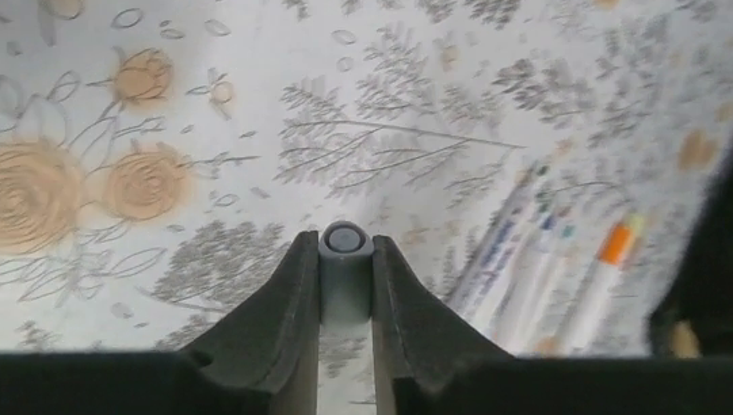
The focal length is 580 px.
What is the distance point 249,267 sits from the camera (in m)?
0.252

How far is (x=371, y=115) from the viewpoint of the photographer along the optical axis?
0.261m

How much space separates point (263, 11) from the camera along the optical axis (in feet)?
0.686

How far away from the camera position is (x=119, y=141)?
0.196 metres

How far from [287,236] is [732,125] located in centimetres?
46.9

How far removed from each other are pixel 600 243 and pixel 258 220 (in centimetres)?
31.0

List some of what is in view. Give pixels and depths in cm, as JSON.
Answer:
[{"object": "short greyish cap", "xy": [344, 275], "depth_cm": 13.1}]

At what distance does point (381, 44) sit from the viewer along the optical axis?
0.814 feet

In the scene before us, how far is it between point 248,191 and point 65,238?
6.9 cm

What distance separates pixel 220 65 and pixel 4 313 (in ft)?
0.366

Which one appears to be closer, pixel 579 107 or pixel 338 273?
pixel 338 273

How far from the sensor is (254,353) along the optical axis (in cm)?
7.8

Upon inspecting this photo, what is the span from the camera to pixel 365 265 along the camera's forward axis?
13.0 cm

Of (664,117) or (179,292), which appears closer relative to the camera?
(179,292)

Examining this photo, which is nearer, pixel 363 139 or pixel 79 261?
pixel 79 261

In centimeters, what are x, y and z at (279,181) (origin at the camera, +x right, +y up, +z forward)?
(-3.6, 1.1, 24.4)

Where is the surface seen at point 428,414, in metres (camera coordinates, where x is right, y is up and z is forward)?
(0.005, -0.016, 0.048)

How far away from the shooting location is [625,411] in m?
0.033
